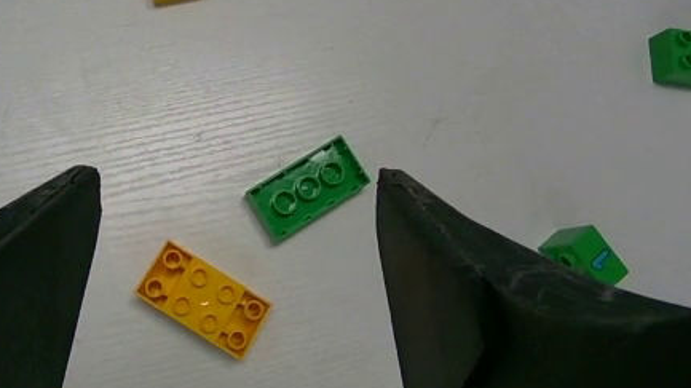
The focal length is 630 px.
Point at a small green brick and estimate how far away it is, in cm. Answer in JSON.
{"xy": [682, 56], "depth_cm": 39.7}
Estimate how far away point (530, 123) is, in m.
0.39
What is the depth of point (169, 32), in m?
0.37
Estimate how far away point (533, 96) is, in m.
0.40
